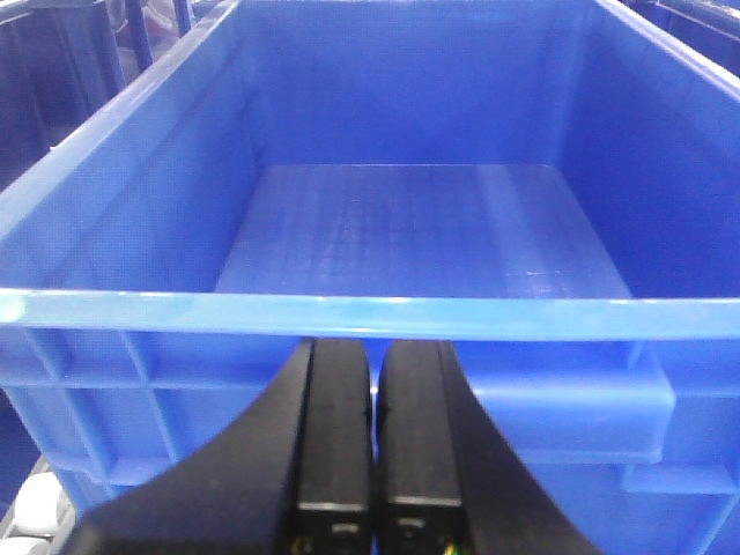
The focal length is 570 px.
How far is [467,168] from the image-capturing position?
563 millimetres

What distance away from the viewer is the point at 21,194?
0.21m

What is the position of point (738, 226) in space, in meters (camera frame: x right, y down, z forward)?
(0.186, -0.013, 0.280)

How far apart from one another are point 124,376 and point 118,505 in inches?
4.91

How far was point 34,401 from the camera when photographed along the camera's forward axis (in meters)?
0.19

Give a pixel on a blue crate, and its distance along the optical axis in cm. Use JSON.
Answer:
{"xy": [348, 309], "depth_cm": 16.3}

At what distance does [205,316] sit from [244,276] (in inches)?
10.68

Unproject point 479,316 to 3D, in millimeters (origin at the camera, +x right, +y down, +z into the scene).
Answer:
(34, 18, 160)

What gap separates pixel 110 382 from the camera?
0.585ft

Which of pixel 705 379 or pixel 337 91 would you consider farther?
pixel 337 91

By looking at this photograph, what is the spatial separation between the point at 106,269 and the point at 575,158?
0.41 meters

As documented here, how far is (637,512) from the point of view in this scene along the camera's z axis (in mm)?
206

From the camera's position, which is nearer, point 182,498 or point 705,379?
point 182,498

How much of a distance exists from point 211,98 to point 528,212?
0.28 m

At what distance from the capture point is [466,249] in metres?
0.45

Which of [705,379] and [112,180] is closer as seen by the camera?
[705,379]

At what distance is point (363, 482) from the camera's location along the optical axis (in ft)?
0.25

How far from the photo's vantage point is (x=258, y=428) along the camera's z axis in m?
0.09
